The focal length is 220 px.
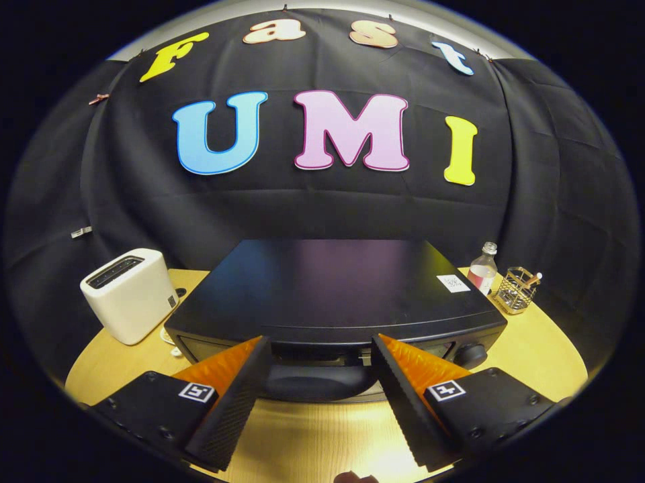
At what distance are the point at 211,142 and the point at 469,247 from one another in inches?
41.15

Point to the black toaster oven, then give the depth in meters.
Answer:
(331,288), 0.212 meters

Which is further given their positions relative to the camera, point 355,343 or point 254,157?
point 254,157

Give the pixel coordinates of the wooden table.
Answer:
[543,349]

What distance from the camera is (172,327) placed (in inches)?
5.57

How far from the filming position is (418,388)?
0.069 metres

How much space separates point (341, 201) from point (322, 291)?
1.629 ft

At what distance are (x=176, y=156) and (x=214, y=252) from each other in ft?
1.292

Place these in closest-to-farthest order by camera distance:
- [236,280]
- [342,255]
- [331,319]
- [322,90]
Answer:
[331,319] < [236,280] < [342,255] < [322,90]

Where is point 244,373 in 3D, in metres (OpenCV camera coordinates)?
(-0.039, 0.075, 0.085)

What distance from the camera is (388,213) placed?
685mm

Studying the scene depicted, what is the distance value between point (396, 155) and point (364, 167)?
11.9 cm

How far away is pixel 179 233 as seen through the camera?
0.623 metres

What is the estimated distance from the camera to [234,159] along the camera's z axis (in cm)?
57.9

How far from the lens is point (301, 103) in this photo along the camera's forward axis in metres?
0.534

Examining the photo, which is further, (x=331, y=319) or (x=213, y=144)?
(x=213, y=144)

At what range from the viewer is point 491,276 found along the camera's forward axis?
0.355 m

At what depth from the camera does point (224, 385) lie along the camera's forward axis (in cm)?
7.3

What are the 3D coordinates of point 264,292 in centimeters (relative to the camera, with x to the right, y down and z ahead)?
(-5.6, 5.6, 20.3)
